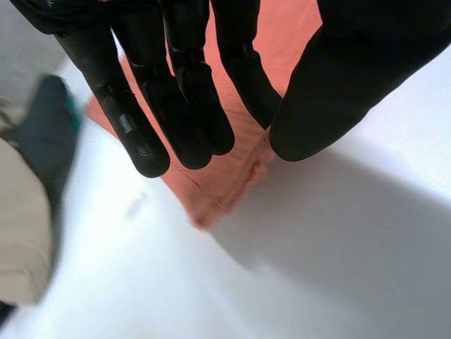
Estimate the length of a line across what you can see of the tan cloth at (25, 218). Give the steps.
Real span: about 14.3 cm
Edge pixels: (25, 164), (25, 304)
Span in pixels = 304 - 164 = 140 px
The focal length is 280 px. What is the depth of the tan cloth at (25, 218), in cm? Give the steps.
Distance = focal length * real span / span in pixels = 280 * 14.3 / 140 = 28.6 cm
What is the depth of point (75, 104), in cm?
45.5
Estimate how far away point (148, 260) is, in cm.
21.3
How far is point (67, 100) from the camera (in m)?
0.380
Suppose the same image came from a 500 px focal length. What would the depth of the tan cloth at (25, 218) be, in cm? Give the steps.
Distance = focal length * real span / span in pixels = 500 * 14.3 / 140 = 51.1 cm
